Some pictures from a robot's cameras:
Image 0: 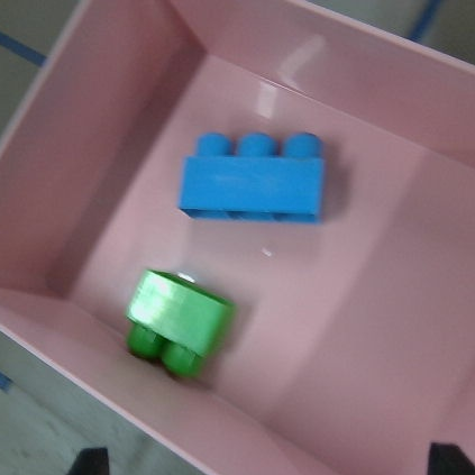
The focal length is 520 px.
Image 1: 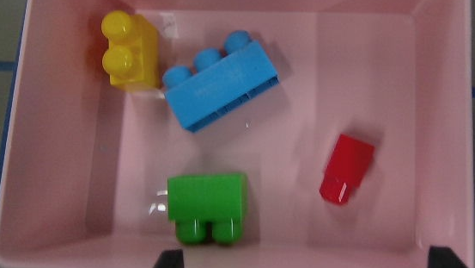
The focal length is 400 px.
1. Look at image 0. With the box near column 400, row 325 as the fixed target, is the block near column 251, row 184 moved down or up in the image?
Down.
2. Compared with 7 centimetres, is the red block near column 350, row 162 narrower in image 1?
Yes.
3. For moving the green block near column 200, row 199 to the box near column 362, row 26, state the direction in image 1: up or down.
Up.
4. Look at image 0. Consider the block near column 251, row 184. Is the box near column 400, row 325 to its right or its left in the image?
Right.
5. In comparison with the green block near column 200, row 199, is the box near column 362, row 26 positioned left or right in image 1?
Right.
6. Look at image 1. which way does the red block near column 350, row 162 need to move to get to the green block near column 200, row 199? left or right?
Left.
